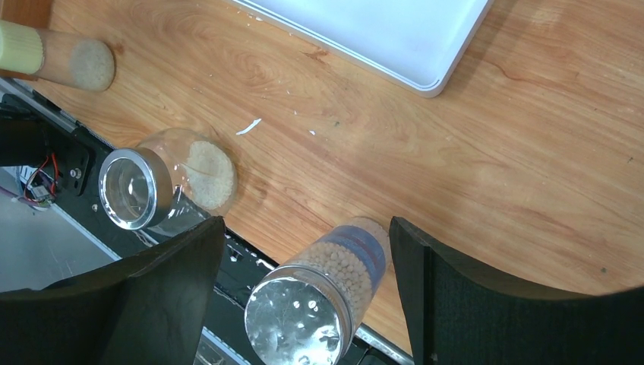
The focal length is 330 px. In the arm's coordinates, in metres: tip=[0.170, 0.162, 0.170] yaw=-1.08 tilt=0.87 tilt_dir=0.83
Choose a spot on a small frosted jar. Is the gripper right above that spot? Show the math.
Small frosted jar: at (67, 58)
Where the gripper would land: (376, 193)
Offset right in the image ~ -0.333 m
Offset up in the image ~ 0.141 m
Image right, in the arm's axes = (cos(yaw), sin(yaw)) = (cos(-1.08), sin(-1.08)) = (0.471, -0.882)
Image up, in the arm's axes = (-sin(yaw), cos(yaw)) = (0.882, 0.471)
Move = offset right * image right + offset up * image up = -0.333 * (0.471, -0.882) + 0.141 * (0.882, 0.471) = (-0.032, 0.360) m
New position = tip + move = (0.170, 0.162) + (-0.032, 0.360) = (0.138, 0.522) m
Length of the move = sqrt((-0.032)**2 + 0.360**2) = 0.361 m
Lined up (within 0.02 m)? 0.361 >= 0.02, so no
